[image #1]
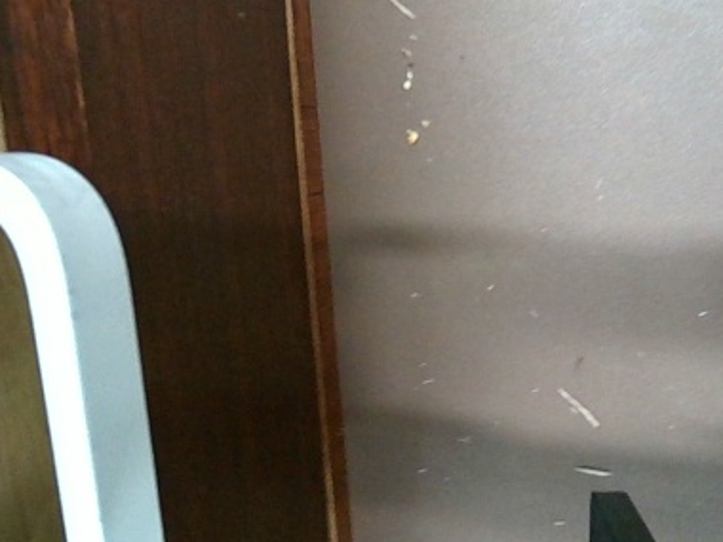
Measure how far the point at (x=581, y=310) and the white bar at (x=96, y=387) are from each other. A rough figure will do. I get 16 cm.
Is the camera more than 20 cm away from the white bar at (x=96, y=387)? Nope
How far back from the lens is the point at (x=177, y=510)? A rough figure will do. The camera is 21 cm from the point at (x=177, y=510).
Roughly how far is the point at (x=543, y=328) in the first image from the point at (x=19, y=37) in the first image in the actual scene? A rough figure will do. Estimated: 17 cm.
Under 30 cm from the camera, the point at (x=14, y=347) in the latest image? Yep
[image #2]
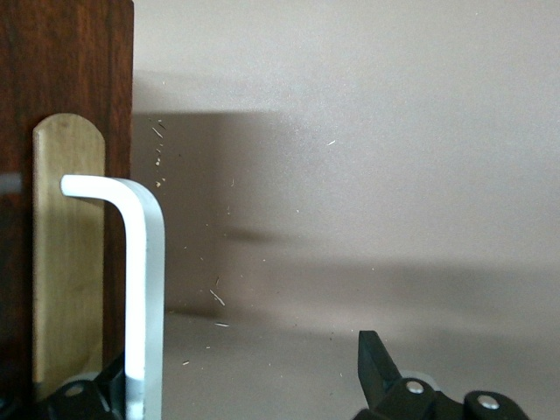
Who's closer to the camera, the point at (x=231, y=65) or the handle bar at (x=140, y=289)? The handle bar at (x=140, y=289), I think.
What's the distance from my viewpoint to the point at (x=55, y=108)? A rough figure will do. Close to 12 cm.
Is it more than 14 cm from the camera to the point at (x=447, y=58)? Yep
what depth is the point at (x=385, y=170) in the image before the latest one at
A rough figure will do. It's about 25 cm away.
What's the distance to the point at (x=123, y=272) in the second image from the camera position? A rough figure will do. It's about 15 cm away.
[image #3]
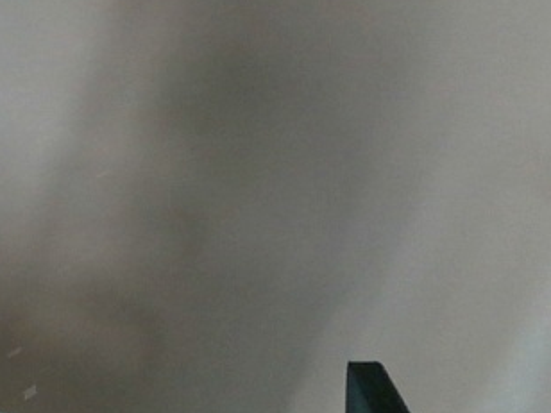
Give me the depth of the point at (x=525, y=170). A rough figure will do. It's 46 cm away.
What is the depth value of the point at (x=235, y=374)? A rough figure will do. Looks like 42 cm.
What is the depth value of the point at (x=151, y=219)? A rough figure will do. The point at (x=151, y=219) sits about 38 cm away.
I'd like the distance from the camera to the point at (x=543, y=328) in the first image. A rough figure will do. Around 24 cm.
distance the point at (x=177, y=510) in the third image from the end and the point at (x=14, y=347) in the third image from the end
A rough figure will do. Around 8 cm, point to point.
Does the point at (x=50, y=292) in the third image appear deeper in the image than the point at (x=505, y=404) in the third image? Nope
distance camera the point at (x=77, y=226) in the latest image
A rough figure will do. Roughly 37 cm from the viewpoint.
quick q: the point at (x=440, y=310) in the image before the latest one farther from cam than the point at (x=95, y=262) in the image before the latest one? Yep
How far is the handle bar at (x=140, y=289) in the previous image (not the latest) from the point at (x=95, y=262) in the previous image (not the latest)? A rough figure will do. It comes to 4 cm.
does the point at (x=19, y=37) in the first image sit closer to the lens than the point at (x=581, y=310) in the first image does Yep
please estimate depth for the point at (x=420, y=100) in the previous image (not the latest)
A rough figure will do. Looks like 23 cm.
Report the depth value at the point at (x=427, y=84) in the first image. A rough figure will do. The camera is 24 cm from the point at (x=427, y=84) in the first image.
